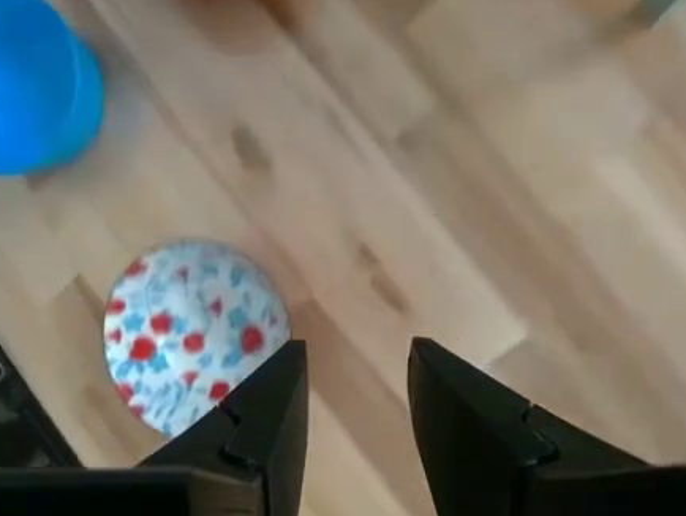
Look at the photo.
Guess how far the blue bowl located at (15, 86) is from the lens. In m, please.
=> 0.377
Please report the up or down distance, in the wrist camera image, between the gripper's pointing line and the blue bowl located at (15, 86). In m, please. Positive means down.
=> -0.052
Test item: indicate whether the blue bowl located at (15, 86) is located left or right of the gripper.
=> left
